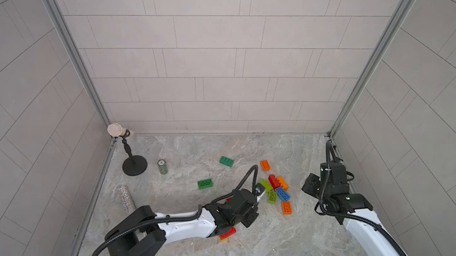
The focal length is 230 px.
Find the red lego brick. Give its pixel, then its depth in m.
(276, 184), 0.988 m
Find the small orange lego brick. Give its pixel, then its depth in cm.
(265, 166), 106.3 cm
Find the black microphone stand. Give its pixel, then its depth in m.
(135, 166), 1.066 m
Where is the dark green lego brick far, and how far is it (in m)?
(223, 160), 1.087 m
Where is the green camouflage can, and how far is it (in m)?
(162, 164), 1.008 m
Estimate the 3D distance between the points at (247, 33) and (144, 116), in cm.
61.1
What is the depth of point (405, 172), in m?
0.803
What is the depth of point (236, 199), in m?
0.643
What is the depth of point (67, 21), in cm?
82.1
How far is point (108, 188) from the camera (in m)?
1.000
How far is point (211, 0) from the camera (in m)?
0.783
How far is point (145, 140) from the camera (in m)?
1.182
